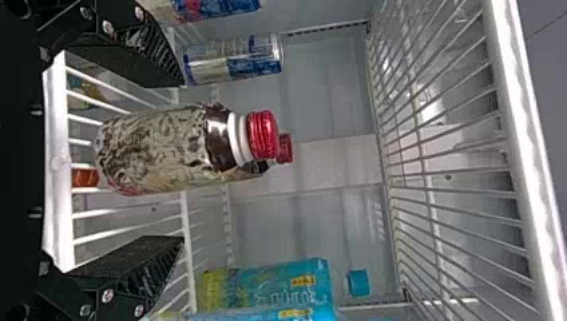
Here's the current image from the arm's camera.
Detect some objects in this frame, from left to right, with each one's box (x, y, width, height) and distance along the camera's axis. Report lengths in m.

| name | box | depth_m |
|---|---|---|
| brown bottle with red cap | [95, 103, 184, 92] | 0.201 |
| white wire rack | [366, 0, 201, 321] | 0.483 |

